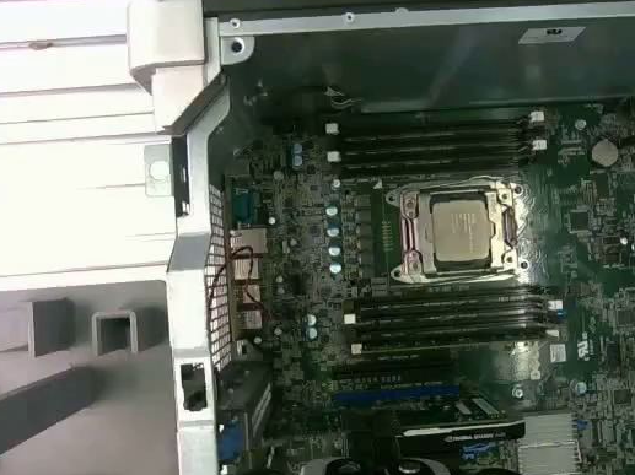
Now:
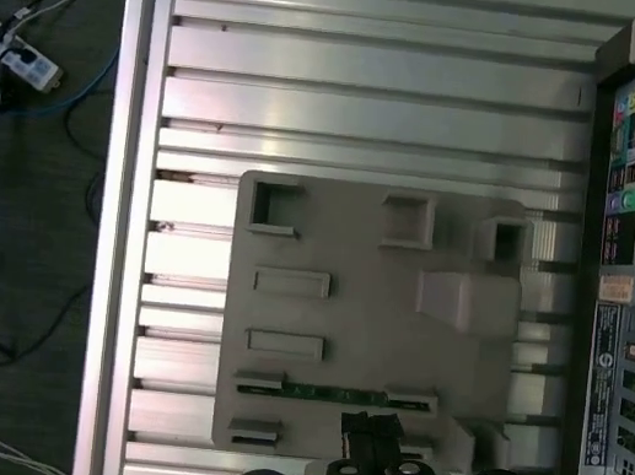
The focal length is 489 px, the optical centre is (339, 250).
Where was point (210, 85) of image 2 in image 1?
out of view
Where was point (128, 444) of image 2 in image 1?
out of view
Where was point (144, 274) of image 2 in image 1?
out of view
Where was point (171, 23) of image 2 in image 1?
out of view
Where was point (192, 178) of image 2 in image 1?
out of view
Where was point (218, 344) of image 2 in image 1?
out of view
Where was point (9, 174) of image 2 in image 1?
out of view
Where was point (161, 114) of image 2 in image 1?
out of view
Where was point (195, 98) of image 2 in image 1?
out of view
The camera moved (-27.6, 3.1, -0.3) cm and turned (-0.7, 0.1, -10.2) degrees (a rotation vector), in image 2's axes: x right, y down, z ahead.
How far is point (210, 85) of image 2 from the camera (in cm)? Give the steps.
Match in image 1: out of view, so can't triangulate
Depth ≈ 37.1 cm
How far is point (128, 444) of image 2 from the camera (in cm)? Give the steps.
Match in image 1: out of view, so can't triangulate
Depth ≈ 36.4 cm
